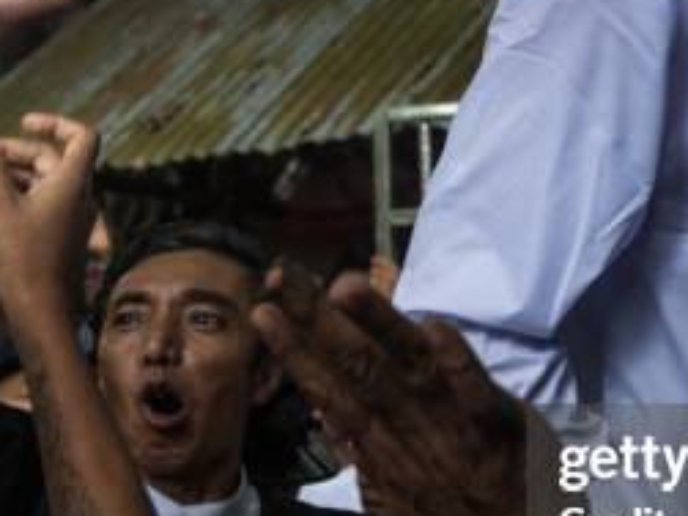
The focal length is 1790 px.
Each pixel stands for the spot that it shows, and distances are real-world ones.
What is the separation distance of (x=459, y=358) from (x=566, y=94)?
27.6 inches

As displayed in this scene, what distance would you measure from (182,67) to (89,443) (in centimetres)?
500

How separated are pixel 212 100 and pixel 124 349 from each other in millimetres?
3330

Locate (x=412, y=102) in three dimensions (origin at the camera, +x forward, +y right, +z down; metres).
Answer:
(5.56, 0.21, -0.48)

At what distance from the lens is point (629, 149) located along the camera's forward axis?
6.34 feet

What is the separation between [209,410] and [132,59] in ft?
13.4

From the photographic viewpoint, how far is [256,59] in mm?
6517

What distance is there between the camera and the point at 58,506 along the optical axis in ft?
6.01

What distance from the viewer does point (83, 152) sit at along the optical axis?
1925mm

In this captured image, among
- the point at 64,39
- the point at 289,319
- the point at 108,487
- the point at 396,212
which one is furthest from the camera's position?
the point at 64,39

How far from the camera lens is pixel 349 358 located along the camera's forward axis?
4.32 ft

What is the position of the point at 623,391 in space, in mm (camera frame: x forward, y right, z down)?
(2021, 317, 151)

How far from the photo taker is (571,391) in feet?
6.22

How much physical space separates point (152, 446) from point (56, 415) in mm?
1171

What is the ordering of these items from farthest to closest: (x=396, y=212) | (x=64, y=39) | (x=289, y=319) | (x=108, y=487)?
1. (x=64, y=39)
2. (x=396, y=212)
3. (x=108, y=487)
4. (x=289, y=319)

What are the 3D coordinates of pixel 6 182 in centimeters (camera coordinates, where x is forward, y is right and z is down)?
(190, -36, -8)

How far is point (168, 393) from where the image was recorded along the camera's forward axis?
10.0 feet

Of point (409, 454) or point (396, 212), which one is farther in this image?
point (396, 212)

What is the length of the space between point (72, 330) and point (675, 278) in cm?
67

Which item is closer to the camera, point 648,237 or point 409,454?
point 409,454

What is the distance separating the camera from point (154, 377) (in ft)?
10.0

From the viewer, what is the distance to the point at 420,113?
18.0ft

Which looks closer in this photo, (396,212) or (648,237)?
(648,237)
